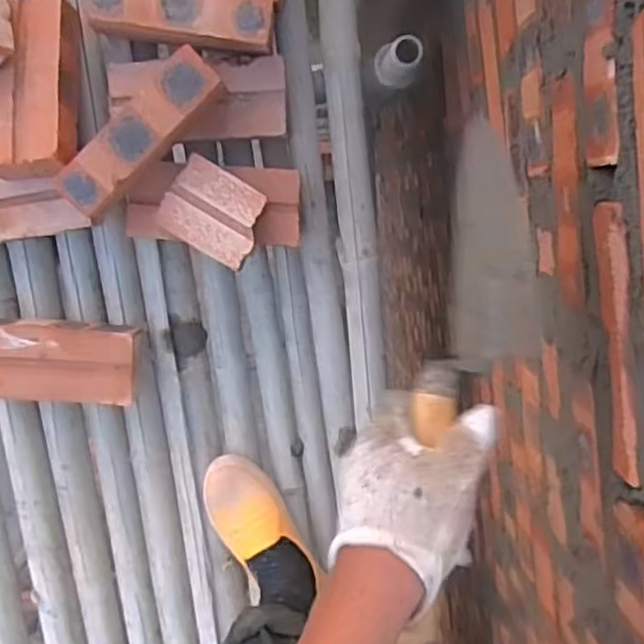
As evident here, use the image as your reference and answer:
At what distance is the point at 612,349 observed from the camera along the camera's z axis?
1.676 feet

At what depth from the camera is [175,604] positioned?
971 millimetres

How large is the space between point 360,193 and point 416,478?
1.708 ft

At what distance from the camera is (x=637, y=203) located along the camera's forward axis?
1.452 ft

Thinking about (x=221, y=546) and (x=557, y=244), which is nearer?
(x=557, y=244)

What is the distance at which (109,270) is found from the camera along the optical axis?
0.875 m

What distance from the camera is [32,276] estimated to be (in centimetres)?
87.2

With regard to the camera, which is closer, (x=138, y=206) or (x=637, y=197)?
(x=637, y=197)

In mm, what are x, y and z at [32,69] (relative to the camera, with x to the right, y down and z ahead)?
(-315, -274, 736)

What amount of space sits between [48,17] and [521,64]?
506mm

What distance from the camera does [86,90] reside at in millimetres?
812

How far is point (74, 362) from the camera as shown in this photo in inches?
33.06

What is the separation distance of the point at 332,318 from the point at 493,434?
1.612 feet

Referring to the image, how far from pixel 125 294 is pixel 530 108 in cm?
52.9

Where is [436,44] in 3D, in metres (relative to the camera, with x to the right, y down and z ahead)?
(0.168, -0.409, 1.023)

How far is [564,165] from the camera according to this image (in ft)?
1.810

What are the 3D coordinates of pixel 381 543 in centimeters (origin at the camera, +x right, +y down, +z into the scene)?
(3.1, 11.5, 37.0)

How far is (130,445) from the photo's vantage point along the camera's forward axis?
916 millimetres

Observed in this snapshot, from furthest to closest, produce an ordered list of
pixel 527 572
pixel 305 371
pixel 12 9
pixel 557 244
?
1. pixel 305 371
2. pixel 527 572
3. pixel 12 9
4. pixel 557 244

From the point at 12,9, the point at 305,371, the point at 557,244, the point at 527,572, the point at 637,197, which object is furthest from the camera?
the point at 305,371

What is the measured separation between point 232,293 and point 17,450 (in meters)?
0.358

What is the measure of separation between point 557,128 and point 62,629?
905 millimetres
